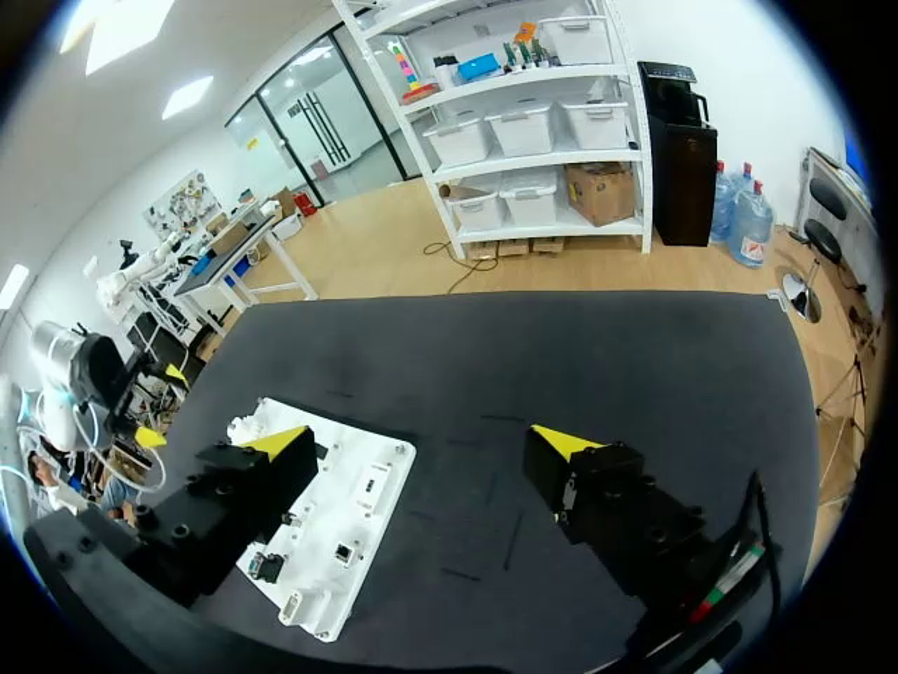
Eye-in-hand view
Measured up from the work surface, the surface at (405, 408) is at 0 centimetres.
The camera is 27 centimetres above the work surface.
